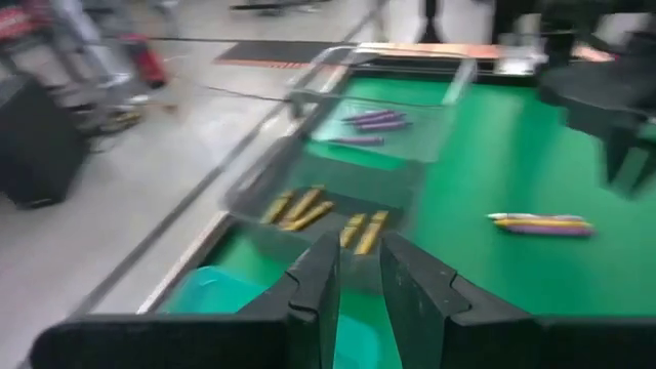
> Which side of the purple crayon at (534, 230) is the teal bin at (210, 292) on in the image, left or right?
Left
> If the gripper moves 550 mm straight forward, do its fingertips undershoot the position level with the purple crayon at (534, 230)?
No
> After a forward step of 300 mm, would the gripper's fingertips sit beyond the teal bin at (210, 292)?
Yes
> Looking at the photo, should the gripper move up or down to decrease its distance from the teal bin at (210, 292)?
Down
> To be placed on the teal bin at (210, 292), does the purple crayon at (534, 230) have to go down or up in the frame?
Down
